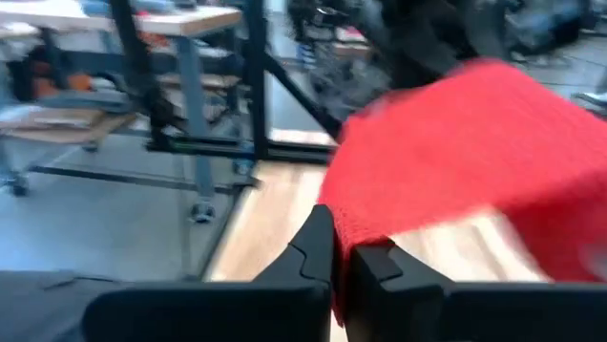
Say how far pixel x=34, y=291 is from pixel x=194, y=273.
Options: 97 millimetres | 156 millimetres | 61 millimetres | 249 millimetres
249 millimetres
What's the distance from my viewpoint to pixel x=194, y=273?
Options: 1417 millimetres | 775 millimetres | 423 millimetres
423 millimetres
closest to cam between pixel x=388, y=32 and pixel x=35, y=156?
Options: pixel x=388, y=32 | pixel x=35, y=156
pixel x=388, y=32
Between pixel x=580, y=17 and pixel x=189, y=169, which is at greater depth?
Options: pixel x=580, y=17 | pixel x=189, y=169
pixel x=189, y=169
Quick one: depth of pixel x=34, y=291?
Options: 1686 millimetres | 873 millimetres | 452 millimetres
452 millimetres
